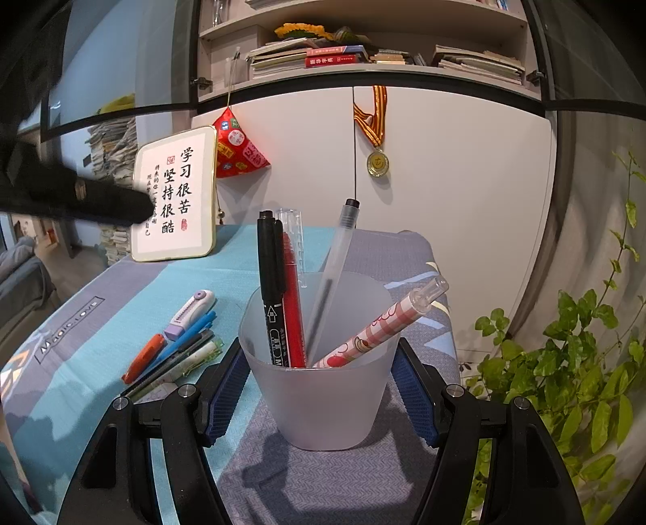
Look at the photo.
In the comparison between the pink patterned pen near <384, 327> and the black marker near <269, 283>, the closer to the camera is the pink patterned pen.
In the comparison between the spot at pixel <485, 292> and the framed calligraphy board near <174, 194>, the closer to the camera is the framed calligraphy board near <174, 194>.
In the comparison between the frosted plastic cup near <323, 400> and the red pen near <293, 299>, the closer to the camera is the frosted plastic cup.
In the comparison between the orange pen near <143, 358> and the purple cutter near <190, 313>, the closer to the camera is the orange pen.
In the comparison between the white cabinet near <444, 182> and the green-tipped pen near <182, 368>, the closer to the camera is the green-tipped pen.
